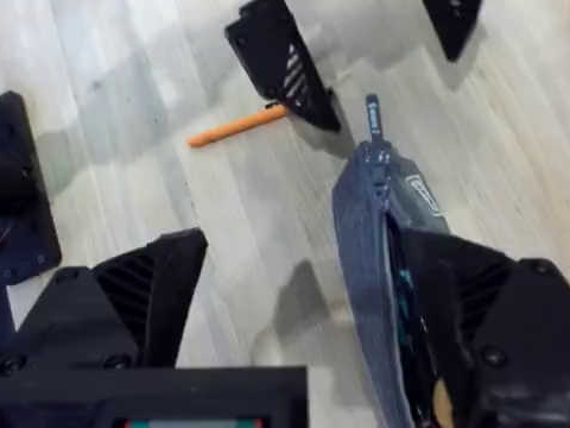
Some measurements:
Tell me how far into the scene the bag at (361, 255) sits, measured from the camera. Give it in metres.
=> 0.300 metres.
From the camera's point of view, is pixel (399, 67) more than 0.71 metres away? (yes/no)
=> No.
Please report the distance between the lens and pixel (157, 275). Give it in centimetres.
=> 15.4 centimetres.
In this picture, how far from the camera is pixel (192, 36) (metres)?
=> 0.439 metres.
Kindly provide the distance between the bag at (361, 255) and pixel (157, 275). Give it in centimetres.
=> 17.6 centimetres.
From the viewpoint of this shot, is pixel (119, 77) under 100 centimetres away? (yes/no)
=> Yes.
